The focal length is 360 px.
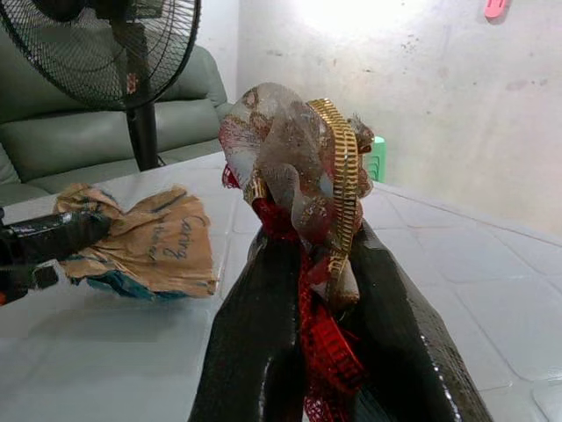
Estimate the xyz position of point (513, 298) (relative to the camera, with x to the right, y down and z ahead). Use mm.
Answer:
(218, 84, 329)

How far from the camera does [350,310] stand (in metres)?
0.061

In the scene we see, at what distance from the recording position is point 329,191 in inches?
2.58

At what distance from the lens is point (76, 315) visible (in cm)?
26.8

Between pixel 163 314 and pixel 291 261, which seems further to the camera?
pixel 163 314

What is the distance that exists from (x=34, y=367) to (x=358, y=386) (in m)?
0.248

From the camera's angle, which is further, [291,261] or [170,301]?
[170,301]

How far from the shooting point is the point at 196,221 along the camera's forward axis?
1.019ft

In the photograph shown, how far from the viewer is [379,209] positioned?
1.598 feet

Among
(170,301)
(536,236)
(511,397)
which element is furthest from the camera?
(536,236)

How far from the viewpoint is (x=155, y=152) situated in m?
0.811

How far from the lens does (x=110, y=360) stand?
234mm

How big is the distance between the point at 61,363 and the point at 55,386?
0.69 inches

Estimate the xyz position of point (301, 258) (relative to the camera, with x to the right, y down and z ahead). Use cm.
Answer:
(0.4, 0.9, 6.6)

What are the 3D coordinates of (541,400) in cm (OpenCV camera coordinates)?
(17.2, 12.5, 23.3)

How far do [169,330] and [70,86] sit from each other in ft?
2.041

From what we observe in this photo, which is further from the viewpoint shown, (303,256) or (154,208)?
(154,208)

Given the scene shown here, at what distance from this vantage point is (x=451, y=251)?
1.311 ft

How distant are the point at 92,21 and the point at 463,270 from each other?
0.690 meters

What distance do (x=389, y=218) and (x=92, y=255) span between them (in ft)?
1.133

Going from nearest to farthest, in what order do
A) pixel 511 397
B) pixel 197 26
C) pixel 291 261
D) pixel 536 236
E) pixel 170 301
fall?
pixel 291 261 → pixel 511 397 → pixel 170 301 → pixel 536 236 → pixel 197 26

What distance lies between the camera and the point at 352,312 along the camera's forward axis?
6.1 centimetres

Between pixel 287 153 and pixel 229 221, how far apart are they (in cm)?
35.6
